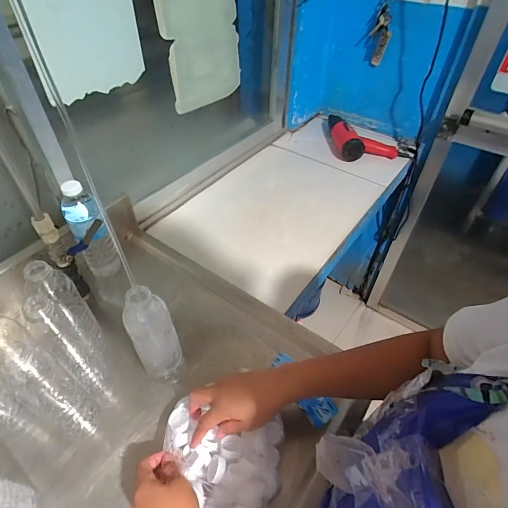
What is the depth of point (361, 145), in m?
1.077
